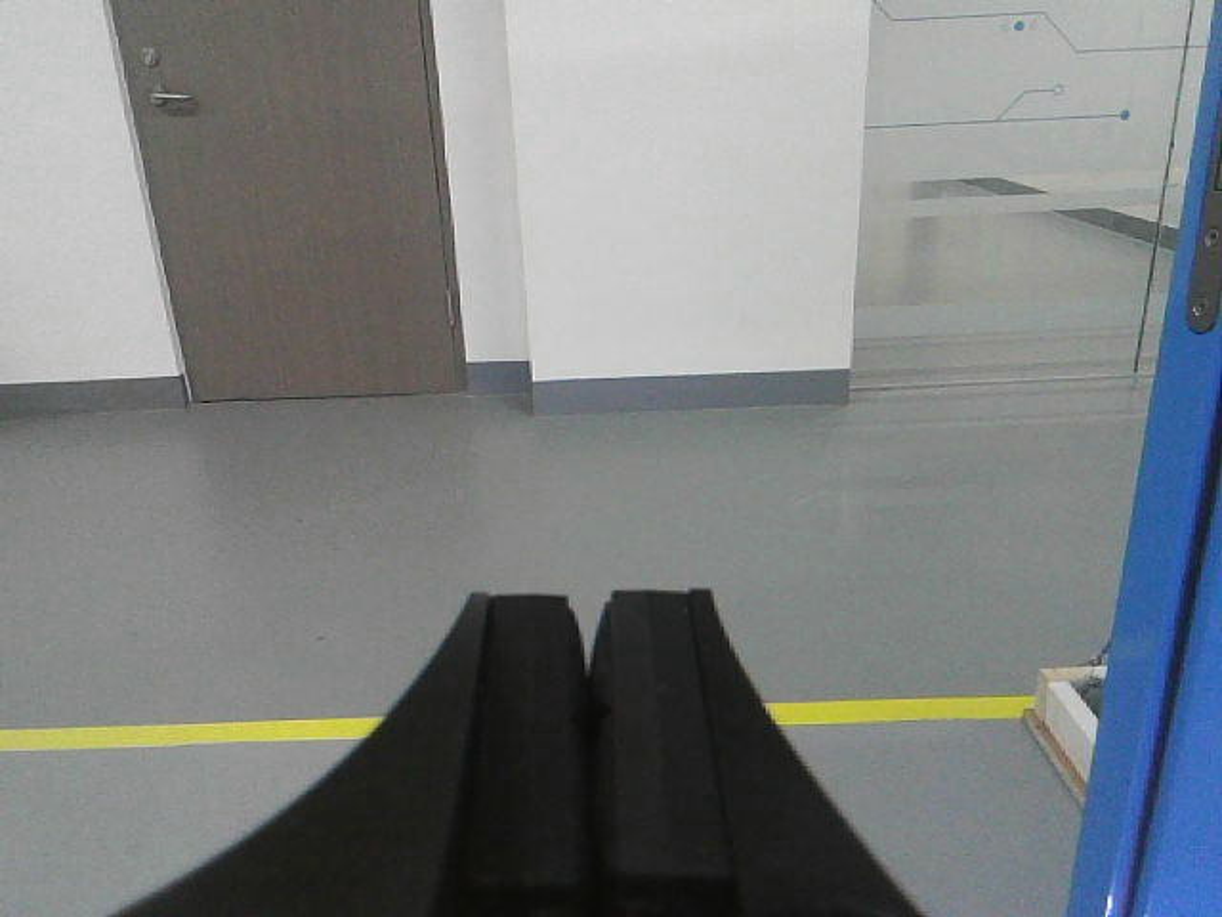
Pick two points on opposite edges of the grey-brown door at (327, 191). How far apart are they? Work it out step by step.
Actual span ~ 91.5 cm
Edge pixels: (152, 210), (446, 179)
Span in the image = sqrt((446 - 152)**2 + (210 - 179)**2) = 296 px
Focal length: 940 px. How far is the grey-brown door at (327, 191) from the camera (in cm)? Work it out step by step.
Distance from the camera = focal length * actual span / span in the image = 940 * 91.5 / 296 = 290.6 cm
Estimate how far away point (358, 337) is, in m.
3.072
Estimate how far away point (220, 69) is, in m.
2.796
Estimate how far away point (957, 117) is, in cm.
269.4
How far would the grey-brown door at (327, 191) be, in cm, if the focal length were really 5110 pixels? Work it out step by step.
Distance from the camera = focal length * actual span / span in the image = 5110 * 91.5 / 296 = 1579.6 cm
